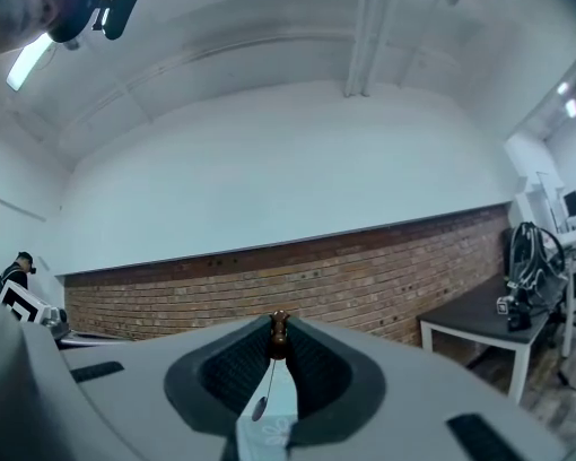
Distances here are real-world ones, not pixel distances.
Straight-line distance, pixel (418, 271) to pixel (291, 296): 92.9 cm.
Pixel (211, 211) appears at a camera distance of 108.5 cm.
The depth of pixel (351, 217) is 104.0 cm.
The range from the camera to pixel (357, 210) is 105.1 cm.
